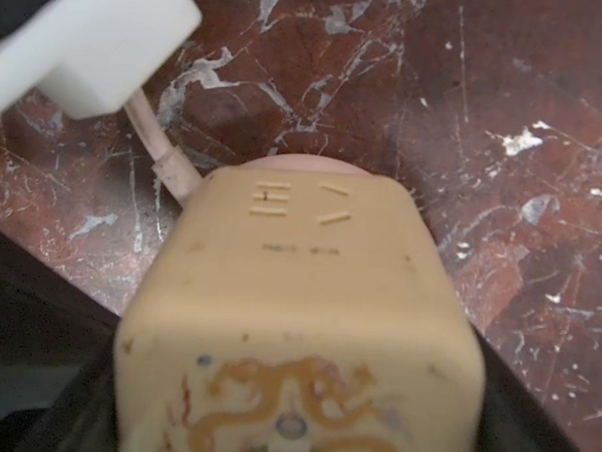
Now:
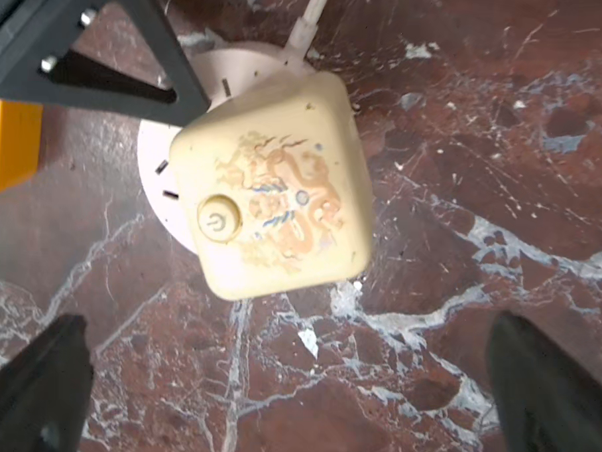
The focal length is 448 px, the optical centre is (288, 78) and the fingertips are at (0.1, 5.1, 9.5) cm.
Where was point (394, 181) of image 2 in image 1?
[554, 320]
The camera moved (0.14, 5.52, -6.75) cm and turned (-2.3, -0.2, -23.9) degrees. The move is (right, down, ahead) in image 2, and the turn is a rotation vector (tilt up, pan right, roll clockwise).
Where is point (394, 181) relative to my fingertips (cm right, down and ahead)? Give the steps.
In image 1: (554, 320)
Lens distortion: small
With the camera's turn undone = (554, 320) rotated by (2.3, 0.2, 23.9) degrees = (435, 383)
Parallax in y = 383 − 181 = 202 px
Pixels from centre = 383 − 78 = 305 px
Depth = (focal length × move down − pixels from centre × move ahead) / parallax = (448 × 5.52 − 305 × (-6.75)) / 202 = (2472.96 − (-2058.75)) / 202 = 4531.71 / 202 = 22.4 cm
Right of the camera ≈ 5.3 cm
Down from the camera ≈ 4.8 cm
Offset = (right, down, depth) − fingertips = (5.3, 4.8, 22.4) − (0.1, 5.1, 9.5) = (5.2, -0.3, 12.9) cm
Between the fingers? no
